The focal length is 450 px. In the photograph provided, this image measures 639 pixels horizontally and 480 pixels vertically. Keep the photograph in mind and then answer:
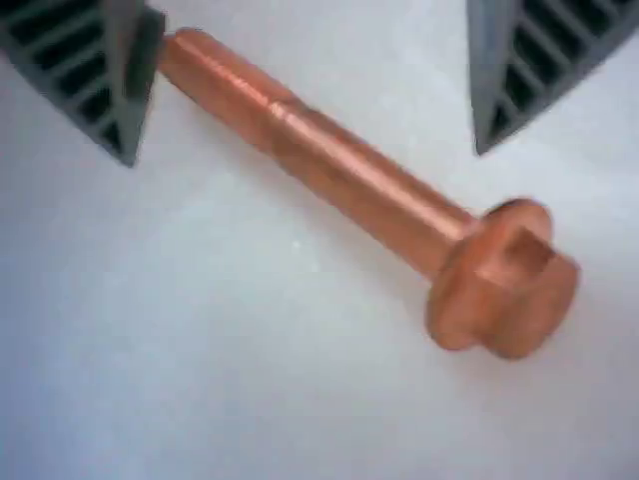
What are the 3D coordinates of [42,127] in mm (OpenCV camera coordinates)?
(-78, -31, 134)

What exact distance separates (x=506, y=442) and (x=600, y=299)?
0.075m

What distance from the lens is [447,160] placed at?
0.484 ft

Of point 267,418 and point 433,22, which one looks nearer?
point 433,22

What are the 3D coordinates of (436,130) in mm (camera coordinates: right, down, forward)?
(40, -33, 144)

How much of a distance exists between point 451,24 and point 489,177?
4.9cm

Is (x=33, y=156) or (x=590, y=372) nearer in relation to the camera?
(x=33, y=156)

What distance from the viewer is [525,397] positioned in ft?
0.623

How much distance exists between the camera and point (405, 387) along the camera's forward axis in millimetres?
183

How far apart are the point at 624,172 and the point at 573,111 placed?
0.030 meters

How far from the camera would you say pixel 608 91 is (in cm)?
14.2

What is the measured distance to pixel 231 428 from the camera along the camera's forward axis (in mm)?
184

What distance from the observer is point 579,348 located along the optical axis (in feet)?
0.597

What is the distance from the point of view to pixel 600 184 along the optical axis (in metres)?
0.154

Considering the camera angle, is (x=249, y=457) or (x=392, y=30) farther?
(x=249, y=457)

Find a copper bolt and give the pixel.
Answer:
(359, 191)

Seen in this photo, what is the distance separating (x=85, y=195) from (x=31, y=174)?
0.053ft

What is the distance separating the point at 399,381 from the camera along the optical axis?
7.15 inches
